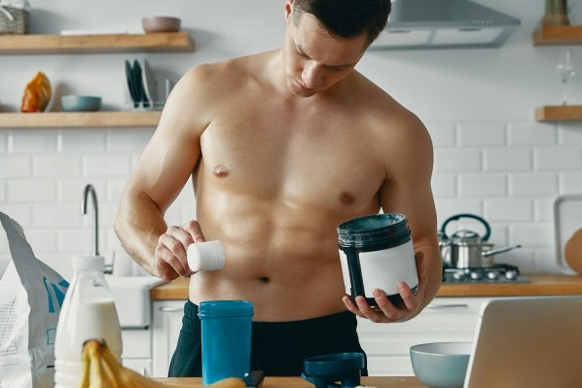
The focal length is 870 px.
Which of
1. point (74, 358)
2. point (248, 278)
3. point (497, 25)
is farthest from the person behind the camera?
point (497, 25)

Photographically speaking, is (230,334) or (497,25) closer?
(230,334)

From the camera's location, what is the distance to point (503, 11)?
12.7 feet

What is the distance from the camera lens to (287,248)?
6.59ft

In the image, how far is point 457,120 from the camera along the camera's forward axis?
3.90 m

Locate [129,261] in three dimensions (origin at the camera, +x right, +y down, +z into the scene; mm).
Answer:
(-699, 291, 3789)

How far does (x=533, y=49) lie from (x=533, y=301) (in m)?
2.94

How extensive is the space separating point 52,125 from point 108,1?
65cm

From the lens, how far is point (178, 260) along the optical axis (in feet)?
4.98

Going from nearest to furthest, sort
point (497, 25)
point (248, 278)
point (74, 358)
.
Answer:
point (74, 358)
point (248, 278)
point (497, 25)

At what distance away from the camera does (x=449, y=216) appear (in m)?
3.88

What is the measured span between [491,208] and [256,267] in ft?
6.96

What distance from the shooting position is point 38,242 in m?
3.95

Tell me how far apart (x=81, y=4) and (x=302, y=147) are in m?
2.31

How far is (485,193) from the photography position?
12.7 ft

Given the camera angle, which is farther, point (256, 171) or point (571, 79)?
point (571, 79)

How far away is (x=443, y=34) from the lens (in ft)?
11.9

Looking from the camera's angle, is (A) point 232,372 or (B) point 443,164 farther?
(B) point 443,164

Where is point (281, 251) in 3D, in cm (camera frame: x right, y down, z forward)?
(-2, 13, 201)

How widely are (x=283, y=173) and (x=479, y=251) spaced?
1.68m

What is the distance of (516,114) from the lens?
3.89 m

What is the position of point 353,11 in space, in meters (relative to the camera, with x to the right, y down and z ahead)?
(0.13, -0.37, 1.74)

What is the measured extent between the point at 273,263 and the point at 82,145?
219 centimetres
